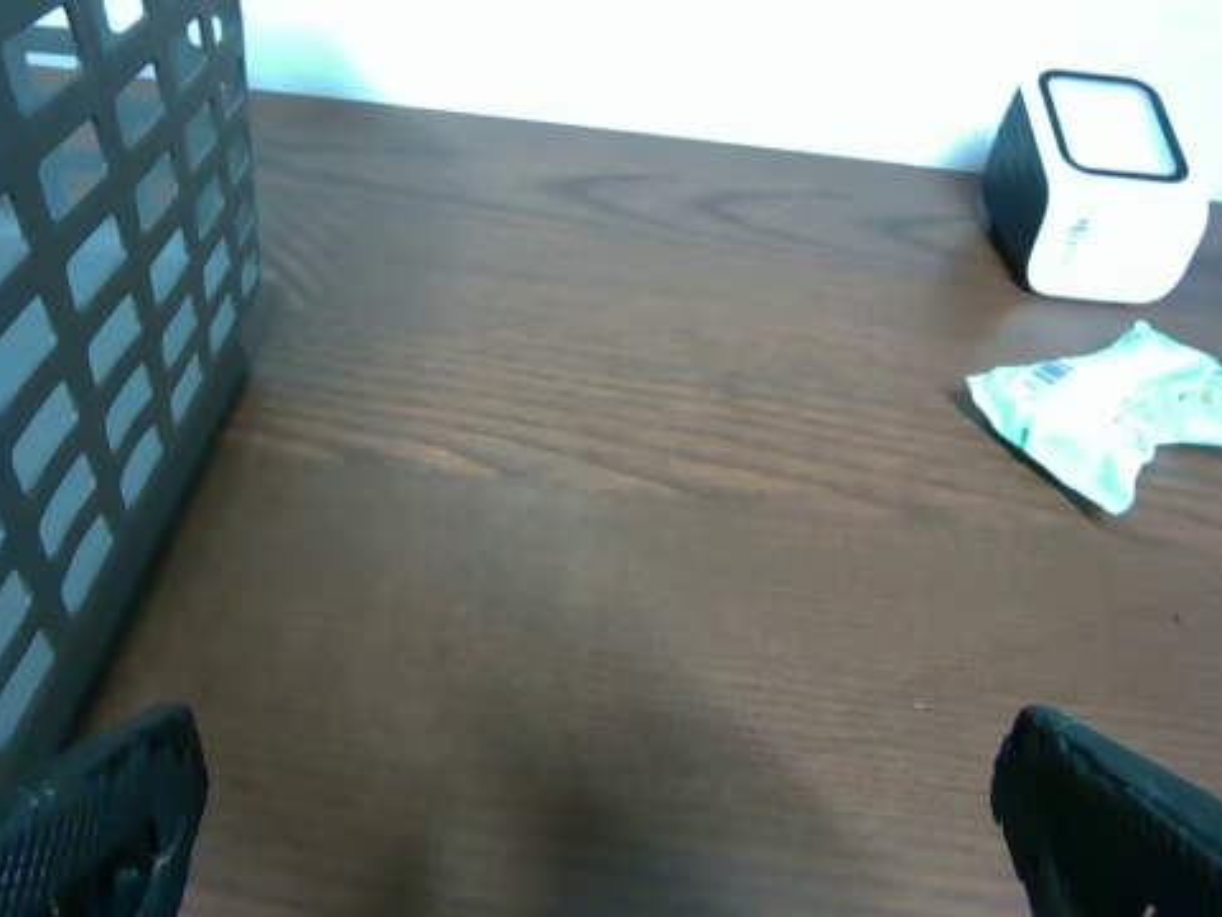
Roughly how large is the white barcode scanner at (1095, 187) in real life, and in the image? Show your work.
Actual span ≈ 11.7 cm
Opposite edges: (984, 176), (1204, 198)
Span in pixels = √((1204 - 984)² + (198 - 176)²) = 221 px
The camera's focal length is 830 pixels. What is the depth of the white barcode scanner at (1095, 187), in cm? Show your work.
Distance from the camera = focal length × actual span / span in pixels = 830 × 11.7 / 221 = 43.9 cm
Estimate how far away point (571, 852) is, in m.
0.22
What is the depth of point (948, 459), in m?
0.35
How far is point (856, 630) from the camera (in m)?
0.28
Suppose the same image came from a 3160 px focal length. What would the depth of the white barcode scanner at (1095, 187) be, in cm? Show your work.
Distance from the camera = focal length × actual span / span in pixels = 3160 × 11.7 / 221 = 167.3 cm
